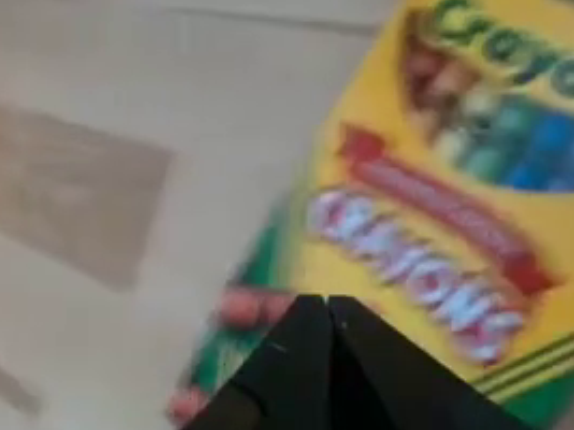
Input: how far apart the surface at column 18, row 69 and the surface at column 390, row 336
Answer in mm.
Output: roughly 223 millimetres
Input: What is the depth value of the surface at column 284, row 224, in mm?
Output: roughly 159 millimetres
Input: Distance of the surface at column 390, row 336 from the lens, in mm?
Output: roughly 89 millimetres
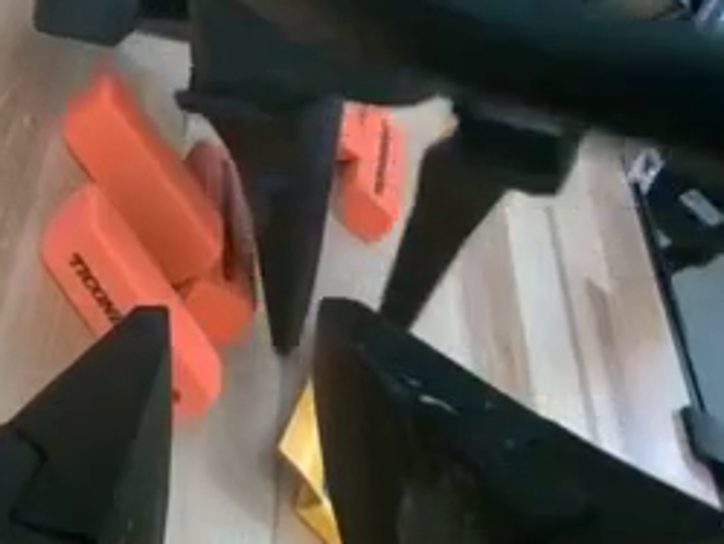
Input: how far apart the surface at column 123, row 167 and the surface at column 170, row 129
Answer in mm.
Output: roughly 46 millimetres
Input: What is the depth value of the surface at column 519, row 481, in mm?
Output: roughly 69 millimetres
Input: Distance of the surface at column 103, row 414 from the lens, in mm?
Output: roughly 73 millimetres
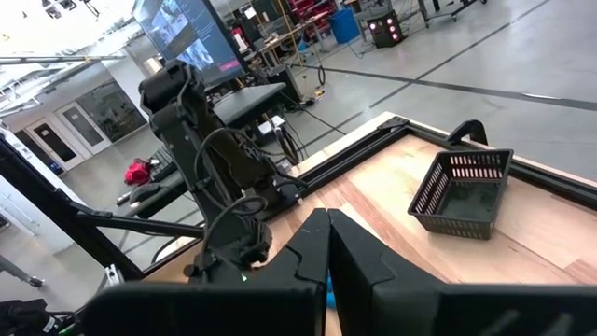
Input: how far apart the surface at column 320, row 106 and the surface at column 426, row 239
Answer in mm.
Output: roughly 3871 millimetres
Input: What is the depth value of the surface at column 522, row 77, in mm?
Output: roughly 2449 millimetres
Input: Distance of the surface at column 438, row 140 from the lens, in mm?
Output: roughly 640 millimetres
